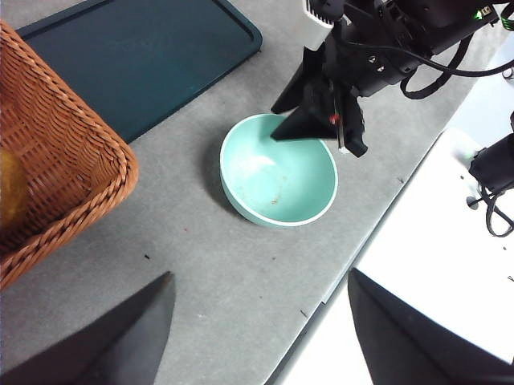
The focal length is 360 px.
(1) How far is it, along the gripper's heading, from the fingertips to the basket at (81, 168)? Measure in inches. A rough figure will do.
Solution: 8
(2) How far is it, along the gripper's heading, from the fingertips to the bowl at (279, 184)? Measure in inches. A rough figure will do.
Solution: 11
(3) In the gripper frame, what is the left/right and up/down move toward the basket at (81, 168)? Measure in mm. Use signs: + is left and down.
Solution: [+164, +23]
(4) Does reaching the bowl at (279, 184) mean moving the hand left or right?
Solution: right
